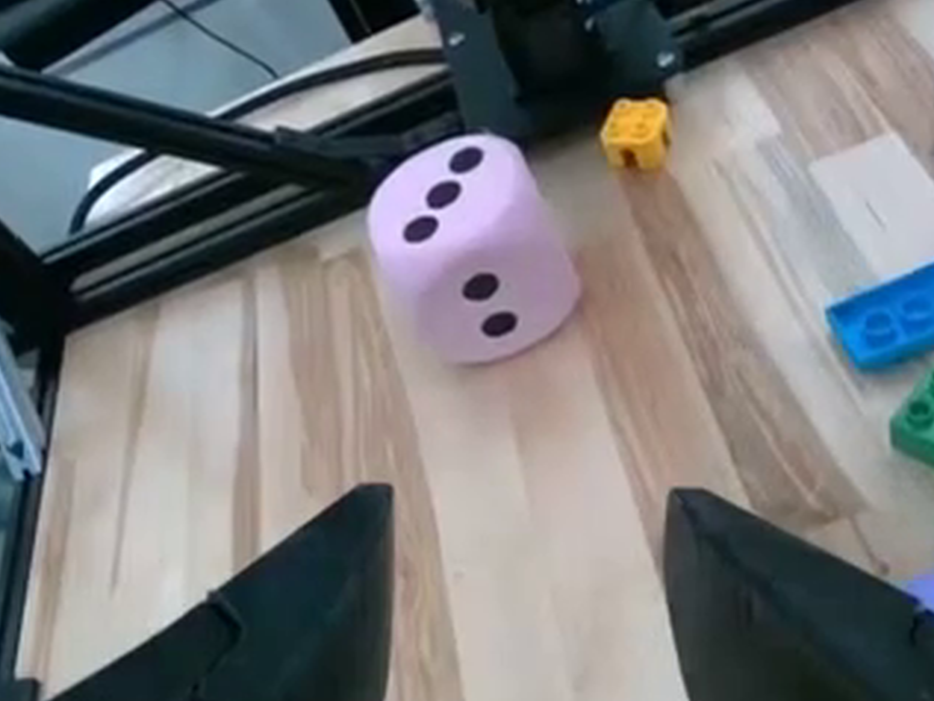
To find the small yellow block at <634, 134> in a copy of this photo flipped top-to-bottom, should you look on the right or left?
Right.
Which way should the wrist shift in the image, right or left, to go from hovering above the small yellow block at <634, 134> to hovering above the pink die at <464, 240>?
Left.
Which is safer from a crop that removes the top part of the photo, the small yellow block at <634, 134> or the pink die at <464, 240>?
The pink die.
